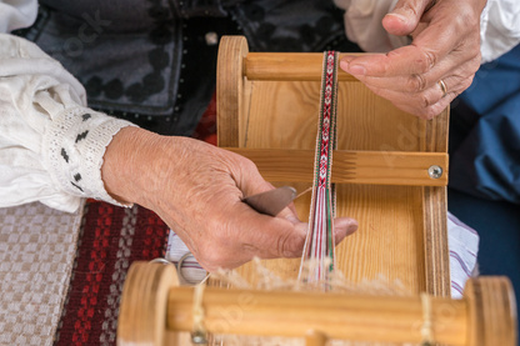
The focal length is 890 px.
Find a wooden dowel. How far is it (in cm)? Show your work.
Location: (319, 315)
Edge pixels: (169, 307), (466, 325)
Size in the image = √((466 - 169)² + (325 - 307)²) = 298 px
Actual size ≈ 17.3 cm
Depth = focal length × actual size / size in the image = 890 × 17.3 / 298 = 51.7 cm
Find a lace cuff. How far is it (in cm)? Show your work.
Location: (80, 151)
Edge pixels: (80, 196), (81, 108)
Size in the image = √((81 - 80)² + (196 - 108)²) = 88 px
Actual size ≈ 7.3 cm
Depth = focal length × actual size / size in the image = 890 × 7.3 / 88 = 73.8 cm
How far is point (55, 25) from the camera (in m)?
0.97
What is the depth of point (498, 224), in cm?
92.1
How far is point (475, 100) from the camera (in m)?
0.92
